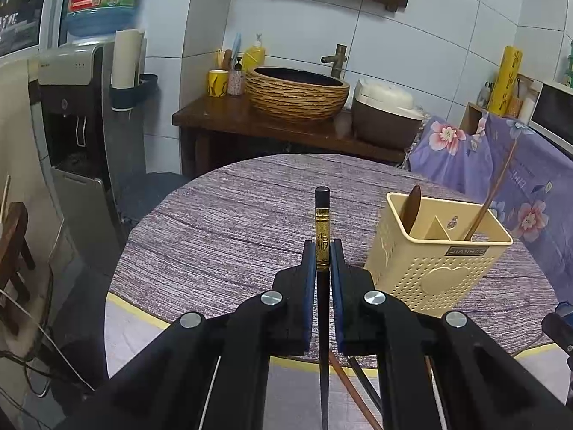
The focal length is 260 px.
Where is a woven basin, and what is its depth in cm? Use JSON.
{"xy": [292, 95], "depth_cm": 77.1}
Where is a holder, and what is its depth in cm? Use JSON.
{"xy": [428, 268], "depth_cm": 22.3}
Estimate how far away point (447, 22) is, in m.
1.01
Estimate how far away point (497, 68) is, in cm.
111.7
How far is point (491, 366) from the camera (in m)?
0.04
